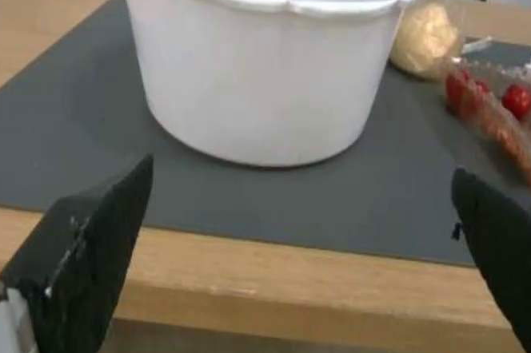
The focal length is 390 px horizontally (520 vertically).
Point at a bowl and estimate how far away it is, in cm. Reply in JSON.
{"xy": [262, 43], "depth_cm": 22.1}
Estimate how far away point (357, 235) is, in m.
0.240
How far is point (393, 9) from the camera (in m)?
0.242
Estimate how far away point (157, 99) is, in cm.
27.2
